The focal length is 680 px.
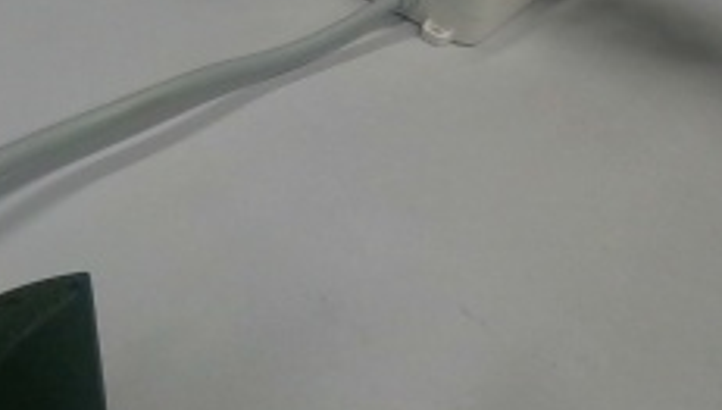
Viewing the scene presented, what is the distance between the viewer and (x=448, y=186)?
0.789 ft

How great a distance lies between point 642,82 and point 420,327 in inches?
8.09

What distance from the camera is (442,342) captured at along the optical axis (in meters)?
0.19

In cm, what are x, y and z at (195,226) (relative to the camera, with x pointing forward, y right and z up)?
(20.0, -4.9, -0.7)

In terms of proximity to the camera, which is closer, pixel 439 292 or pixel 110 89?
pixel 439 292

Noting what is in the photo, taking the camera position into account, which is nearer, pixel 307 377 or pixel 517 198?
pixel 307 377

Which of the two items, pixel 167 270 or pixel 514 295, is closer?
pixel 167 270

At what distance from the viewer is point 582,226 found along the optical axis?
0.788 ft

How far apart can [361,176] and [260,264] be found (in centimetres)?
5.5

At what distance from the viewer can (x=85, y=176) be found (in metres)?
0.21

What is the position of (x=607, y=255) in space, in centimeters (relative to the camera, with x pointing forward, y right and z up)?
(23.2, 8.5, -1.7)

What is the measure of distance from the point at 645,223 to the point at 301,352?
0.14 metres

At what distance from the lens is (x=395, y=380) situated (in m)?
0.17

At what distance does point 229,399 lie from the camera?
161mm

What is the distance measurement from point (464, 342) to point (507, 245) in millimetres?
47

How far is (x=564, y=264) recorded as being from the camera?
0.733ft

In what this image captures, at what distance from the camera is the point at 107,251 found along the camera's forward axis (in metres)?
0.19

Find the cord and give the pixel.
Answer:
(95, 123)
